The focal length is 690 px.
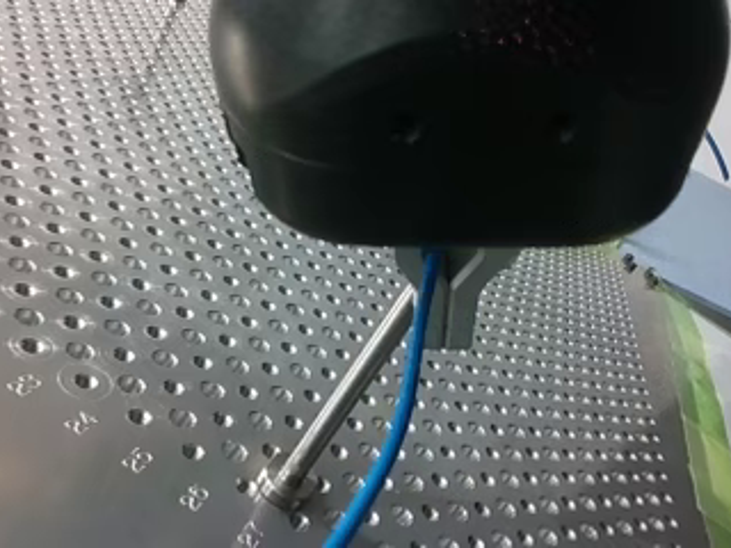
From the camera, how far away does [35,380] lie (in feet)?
0.694

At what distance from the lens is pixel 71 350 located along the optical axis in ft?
0.754

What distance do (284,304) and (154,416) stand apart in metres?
0.106

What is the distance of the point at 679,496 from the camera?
36.1cm

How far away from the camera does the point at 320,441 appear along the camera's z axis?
21.4 centimetres

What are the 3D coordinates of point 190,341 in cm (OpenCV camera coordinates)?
(-6.7, 2.6, 26.7)

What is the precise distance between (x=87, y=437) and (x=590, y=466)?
0.239m

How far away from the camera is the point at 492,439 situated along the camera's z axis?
12.33 inches

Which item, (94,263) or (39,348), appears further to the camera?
(94,263)

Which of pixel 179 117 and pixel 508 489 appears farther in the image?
pixel 179 117

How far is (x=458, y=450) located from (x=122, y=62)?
0.341 metres

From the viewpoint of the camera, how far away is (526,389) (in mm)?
373

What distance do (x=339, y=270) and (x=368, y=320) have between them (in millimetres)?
42

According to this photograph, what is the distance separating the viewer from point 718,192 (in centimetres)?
121.6

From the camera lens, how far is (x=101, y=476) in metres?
0.195

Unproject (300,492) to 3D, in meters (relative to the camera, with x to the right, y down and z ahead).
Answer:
(-0.021, 0.070, 0.221)

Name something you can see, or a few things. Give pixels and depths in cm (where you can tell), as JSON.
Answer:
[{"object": "upright post", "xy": [348, 393], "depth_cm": 20.5}, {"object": "blue cable", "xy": [405, 389]}]

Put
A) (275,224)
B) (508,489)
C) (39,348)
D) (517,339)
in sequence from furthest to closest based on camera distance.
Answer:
1. (517,339)
2. (275,224)
3. (508,489)
4. (39,348)
